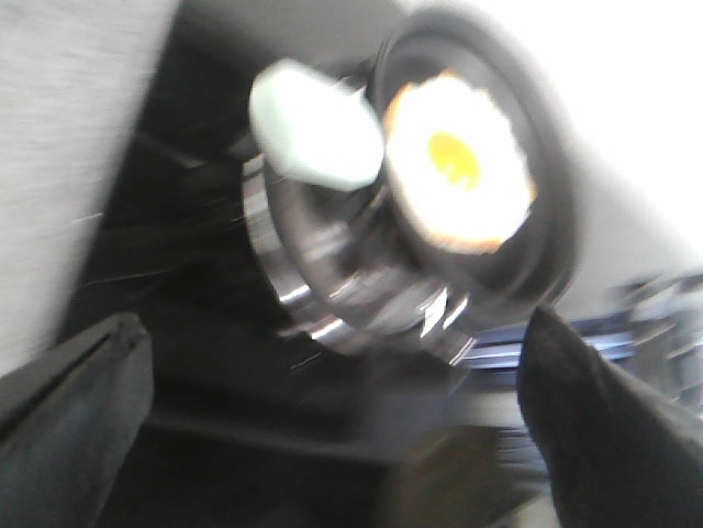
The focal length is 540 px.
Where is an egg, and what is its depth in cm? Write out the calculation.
Location: (465, 189)
Opposite edges: (419, 85), (493, 252)
Apparent span = √((493 - 419)² + (252 - 85)²) = 183 px
True span ≈ 9.9 cm
Distance from the camera = focal length × true span / apparent span = 540 × 9.9 / 183 = 29.2 cm
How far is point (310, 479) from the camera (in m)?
0.275
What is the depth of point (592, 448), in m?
0.081
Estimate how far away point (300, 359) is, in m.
0.285
